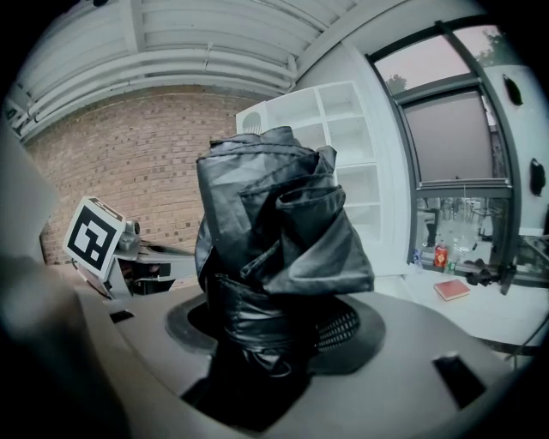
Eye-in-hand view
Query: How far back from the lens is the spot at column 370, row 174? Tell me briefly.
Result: Approximately 76.0 cm.
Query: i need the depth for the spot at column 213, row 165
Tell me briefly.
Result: About 7.3 cm.
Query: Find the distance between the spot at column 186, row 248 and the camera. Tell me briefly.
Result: Close to 104.3 cm.
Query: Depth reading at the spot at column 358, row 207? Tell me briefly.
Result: 95.1 cm, roughly.
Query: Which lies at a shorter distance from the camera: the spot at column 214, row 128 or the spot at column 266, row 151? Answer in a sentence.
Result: The closer one is the spot at column 266, row 151.
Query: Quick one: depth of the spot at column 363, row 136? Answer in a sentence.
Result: The depth is 72.6 cm.
